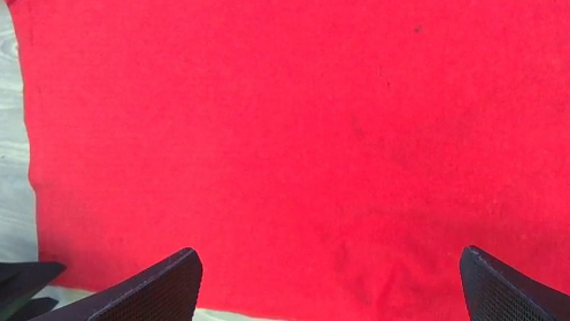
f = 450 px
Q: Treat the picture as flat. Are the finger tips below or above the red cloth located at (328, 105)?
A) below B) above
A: A
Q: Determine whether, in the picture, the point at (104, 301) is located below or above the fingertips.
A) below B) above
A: A
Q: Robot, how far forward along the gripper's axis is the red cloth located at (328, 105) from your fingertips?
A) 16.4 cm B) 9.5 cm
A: A
